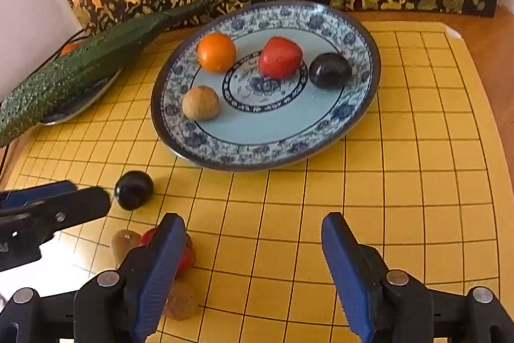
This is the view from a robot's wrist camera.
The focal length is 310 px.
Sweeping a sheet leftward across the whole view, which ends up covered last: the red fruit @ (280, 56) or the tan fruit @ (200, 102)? The tan fruit
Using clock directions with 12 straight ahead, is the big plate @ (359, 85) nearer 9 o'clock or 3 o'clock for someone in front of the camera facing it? 9 o'clock
